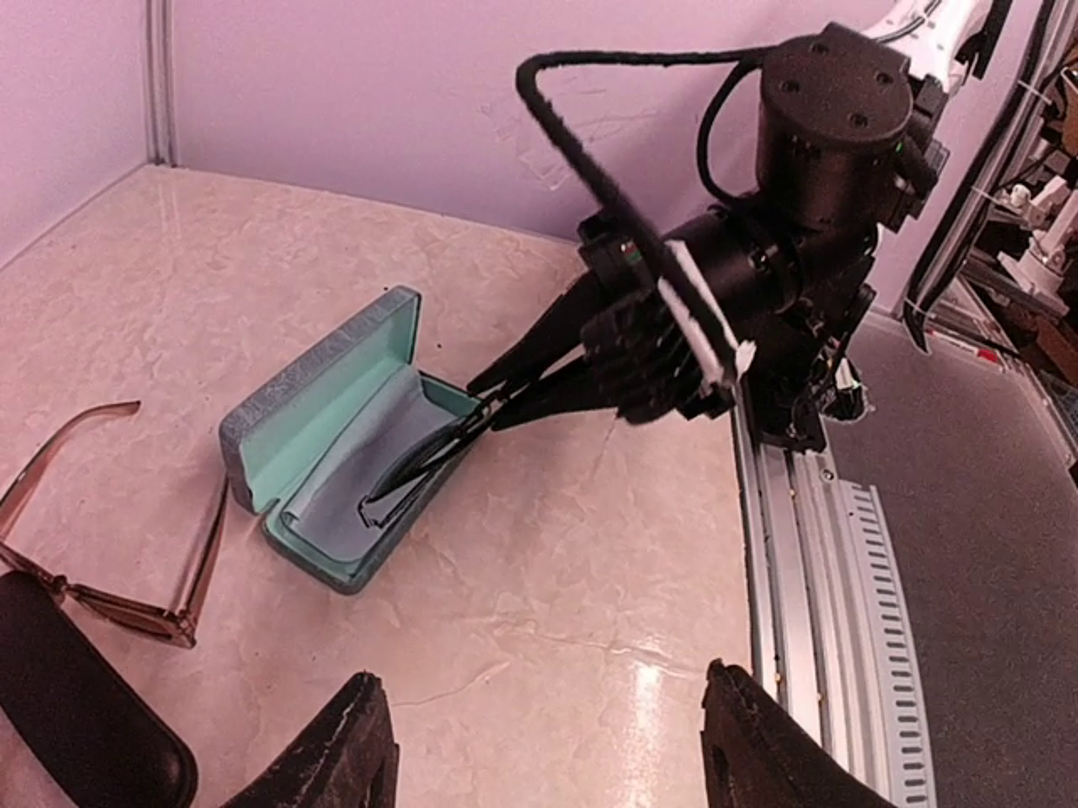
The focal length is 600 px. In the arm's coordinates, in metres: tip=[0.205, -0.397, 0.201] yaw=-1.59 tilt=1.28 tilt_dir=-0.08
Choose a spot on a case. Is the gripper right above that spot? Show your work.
Case: at (309, 445)
Going straight down, the gripper lands: below the image
Offset right in the image: about -0.105 m
Offset up in the image: about 0.190 m
Image right, in the arm's axes = (cos(yaw), sin(yaw)) = (cos(-1.59), sin(-1.59)) = (-0.019, -1.000)
Image up, in the arm's axes = (-sin(yaw), cos(yaw)) = (1.000, -0.019)
Move = offset right * image right + offset up * image up = -0.105 * (-0.019, -1.000) + 0.190 * (1.000, -0.019) = (0.192, 0.101) m
Target = tip + move = (0.205, -0.397) + (0.192, 0.101) = (0.397, -0.296) m
Length of the move = sqrt(0.192^2 + 0.101^2) = 0.217 m
Lined up (within 0.02 m)? 0.217 >= 0.02, so no
